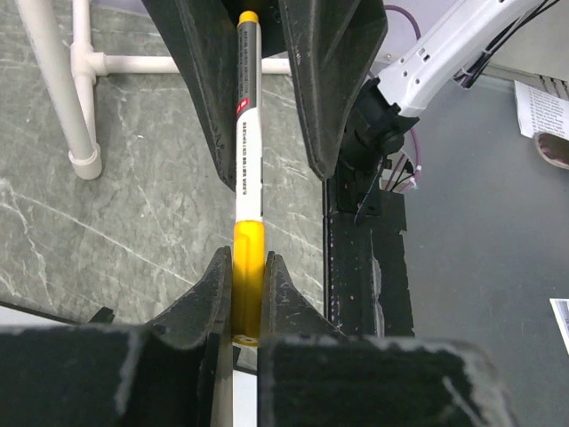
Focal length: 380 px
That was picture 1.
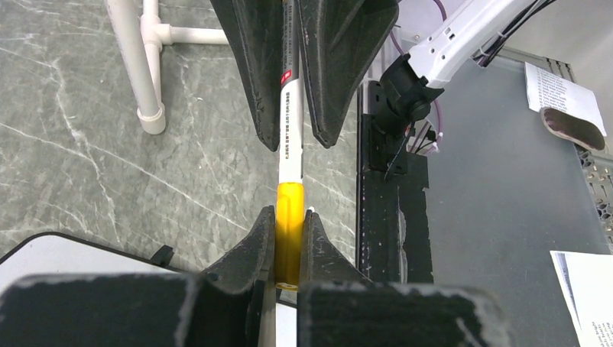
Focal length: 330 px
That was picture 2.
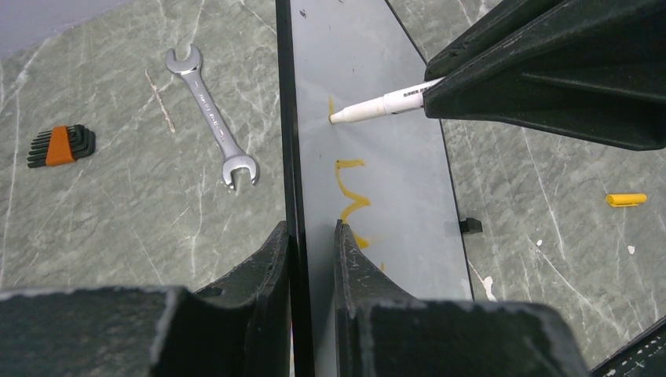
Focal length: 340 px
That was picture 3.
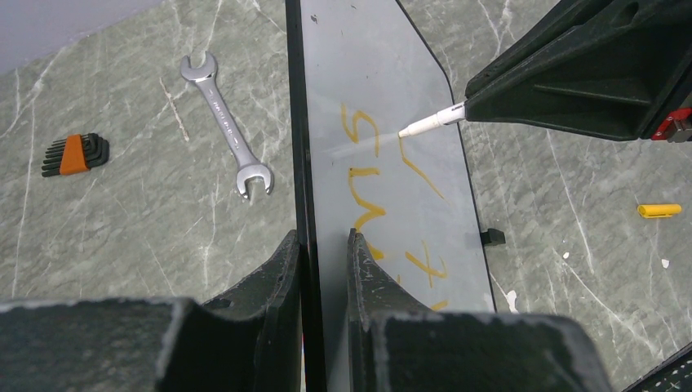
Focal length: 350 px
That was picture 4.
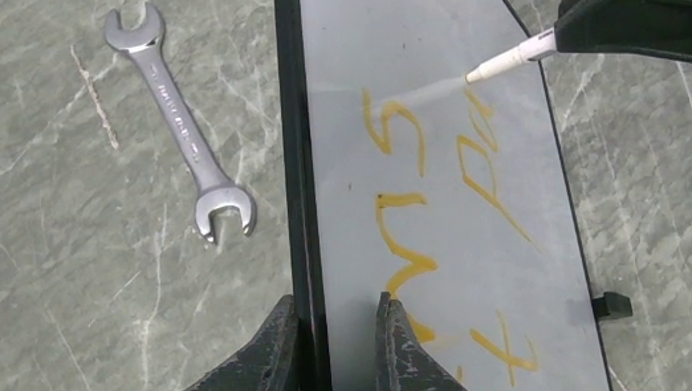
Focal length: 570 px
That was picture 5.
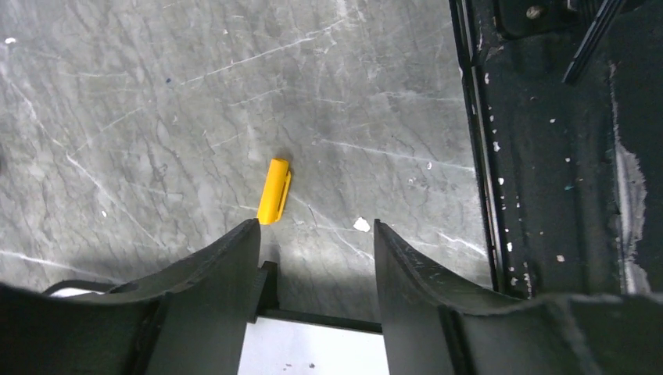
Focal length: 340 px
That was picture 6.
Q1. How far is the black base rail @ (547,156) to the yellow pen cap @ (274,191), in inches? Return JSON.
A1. {"result_in": 6.3}

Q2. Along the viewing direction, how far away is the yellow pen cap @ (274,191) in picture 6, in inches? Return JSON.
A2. {"result_in": 8.1}

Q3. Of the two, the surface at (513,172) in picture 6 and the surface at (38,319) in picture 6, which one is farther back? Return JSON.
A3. {"result": "surface at (513,172) in picture 6"}

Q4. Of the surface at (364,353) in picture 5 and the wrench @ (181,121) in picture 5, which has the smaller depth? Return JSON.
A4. {"result": "surface at (364,353) in picture 5"}

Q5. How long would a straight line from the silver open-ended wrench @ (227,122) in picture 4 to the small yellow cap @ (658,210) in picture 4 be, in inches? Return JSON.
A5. {"result_in": 20.2}

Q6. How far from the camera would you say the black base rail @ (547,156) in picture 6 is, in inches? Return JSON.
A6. {"result_in": 7.5}

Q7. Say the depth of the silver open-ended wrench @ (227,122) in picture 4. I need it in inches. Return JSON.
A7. {"result_in": 17.3}

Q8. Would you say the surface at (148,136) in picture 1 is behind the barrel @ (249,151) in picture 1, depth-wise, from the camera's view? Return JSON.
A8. {"result": true}

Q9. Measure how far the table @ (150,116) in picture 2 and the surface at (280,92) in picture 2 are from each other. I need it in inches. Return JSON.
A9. {"result_in": 15.2}

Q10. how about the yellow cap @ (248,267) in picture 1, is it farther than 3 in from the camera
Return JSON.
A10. {"result": true}

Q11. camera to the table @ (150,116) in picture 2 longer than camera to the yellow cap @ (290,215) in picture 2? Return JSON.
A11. {"result": true}

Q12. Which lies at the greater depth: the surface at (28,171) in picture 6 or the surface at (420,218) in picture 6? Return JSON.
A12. {"result": "surface at (28,171) in picture 6"}

